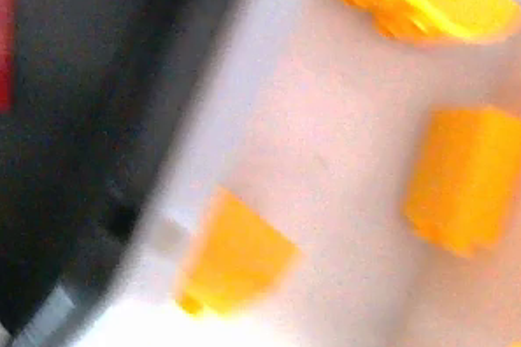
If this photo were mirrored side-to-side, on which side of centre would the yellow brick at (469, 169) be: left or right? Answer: left
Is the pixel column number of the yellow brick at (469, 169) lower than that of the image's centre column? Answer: no
